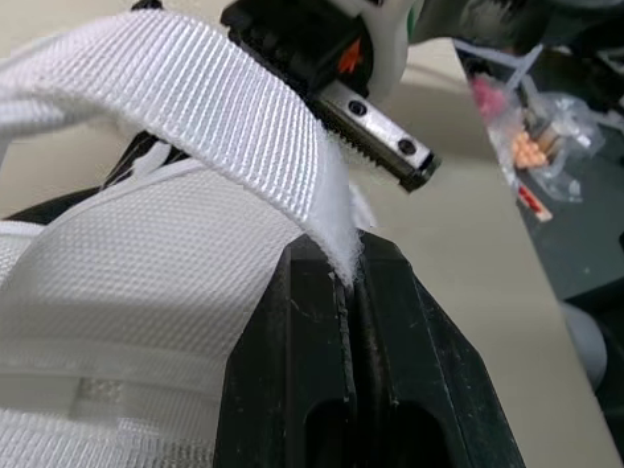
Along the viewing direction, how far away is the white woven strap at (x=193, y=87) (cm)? 6.9 cm.
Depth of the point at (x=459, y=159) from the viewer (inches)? 10.6 in.
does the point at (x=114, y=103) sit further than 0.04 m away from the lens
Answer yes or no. Yes.
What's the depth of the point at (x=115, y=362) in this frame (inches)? 3.8 in.
